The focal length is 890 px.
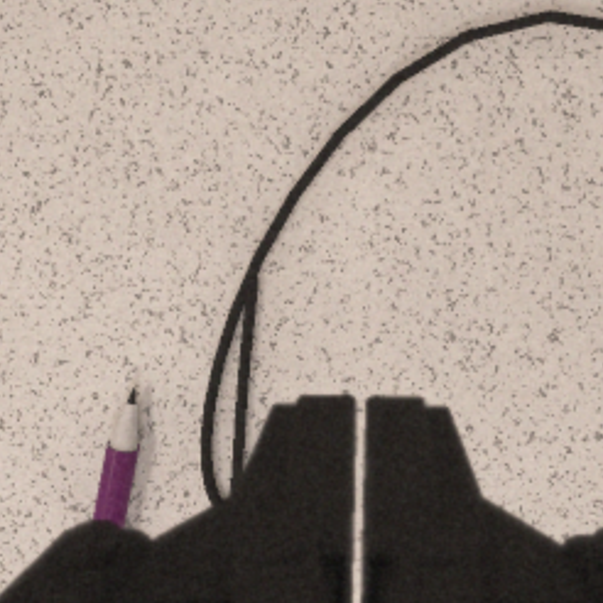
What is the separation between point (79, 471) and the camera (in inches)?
12.39

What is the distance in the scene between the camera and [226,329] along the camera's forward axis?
11.56 inches

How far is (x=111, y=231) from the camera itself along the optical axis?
29.8cm

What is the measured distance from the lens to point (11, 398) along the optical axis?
31.4cm

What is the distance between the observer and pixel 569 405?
0.283 metres

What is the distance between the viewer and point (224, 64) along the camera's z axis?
0.282 meters
